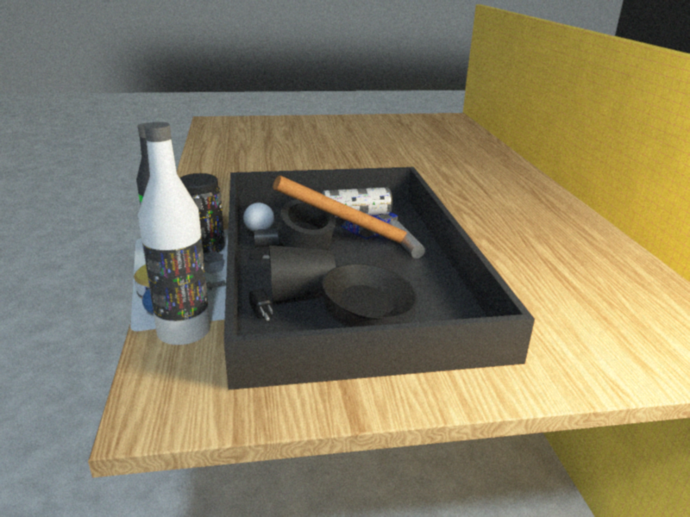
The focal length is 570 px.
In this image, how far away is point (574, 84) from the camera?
131.8 centimetres

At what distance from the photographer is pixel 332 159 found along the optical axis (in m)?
1.530

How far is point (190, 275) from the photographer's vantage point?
76.2 cm

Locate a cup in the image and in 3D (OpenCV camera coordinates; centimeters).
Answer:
(297, 271), at (-7.0, 2.0, 85.8)

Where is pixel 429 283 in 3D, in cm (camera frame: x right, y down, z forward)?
(14.3, 4.3, 96.3)

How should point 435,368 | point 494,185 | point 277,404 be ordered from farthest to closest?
1. point 494,185
2. point 435,368
3. point 277,404

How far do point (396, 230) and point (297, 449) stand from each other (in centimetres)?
50.2

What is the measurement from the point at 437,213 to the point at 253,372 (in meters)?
0.524

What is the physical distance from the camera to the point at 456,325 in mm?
733

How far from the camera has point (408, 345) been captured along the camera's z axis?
73.6cm

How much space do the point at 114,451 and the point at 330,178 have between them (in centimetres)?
75.4

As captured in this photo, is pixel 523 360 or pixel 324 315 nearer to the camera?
pixel 523 360

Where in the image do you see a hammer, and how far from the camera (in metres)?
(350, 214), 1.000 metres

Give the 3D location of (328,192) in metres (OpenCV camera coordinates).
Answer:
(-0.032, -0.127, 1.098)

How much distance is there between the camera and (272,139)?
1.682m

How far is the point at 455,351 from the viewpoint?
75.3 cm

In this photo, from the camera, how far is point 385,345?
73.0 centimetres

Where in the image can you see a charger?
[260,303]

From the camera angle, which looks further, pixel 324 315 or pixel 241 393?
pixel 324 315

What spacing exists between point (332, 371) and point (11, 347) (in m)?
1.517
